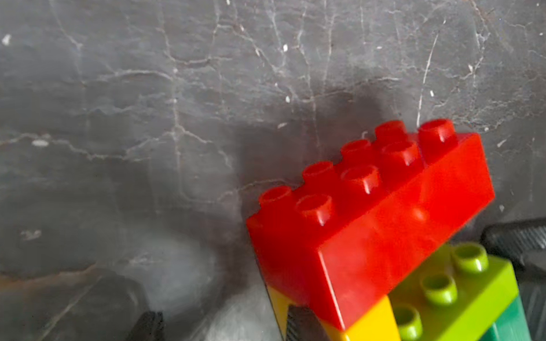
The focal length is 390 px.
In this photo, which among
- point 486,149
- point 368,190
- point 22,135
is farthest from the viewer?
point 486,149

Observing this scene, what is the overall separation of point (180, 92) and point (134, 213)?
0.03 m

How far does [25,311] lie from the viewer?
0.273 feet

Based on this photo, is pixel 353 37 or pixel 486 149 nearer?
pixel 353 37

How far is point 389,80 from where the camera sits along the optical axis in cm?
14.2

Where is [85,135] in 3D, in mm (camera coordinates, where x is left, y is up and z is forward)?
(45, 8, 87)

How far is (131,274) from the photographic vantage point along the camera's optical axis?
9.6cm

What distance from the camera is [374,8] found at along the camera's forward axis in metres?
0.14

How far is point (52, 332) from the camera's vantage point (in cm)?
8.7

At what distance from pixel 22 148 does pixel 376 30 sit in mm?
116

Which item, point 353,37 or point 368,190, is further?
point 353,37

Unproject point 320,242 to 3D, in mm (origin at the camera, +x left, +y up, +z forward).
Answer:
(-10, -14, 92)

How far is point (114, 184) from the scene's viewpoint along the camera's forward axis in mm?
91

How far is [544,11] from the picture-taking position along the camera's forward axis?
0.656 ft

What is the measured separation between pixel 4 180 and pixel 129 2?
0.159 feet

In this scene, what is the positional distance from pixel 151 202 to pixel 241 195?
0.085 ft

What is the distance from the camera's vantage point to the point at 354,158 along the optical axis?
0.12 metres

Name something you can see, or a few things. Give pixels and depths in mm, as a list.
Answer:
- red brick (380, 229): 101 mm
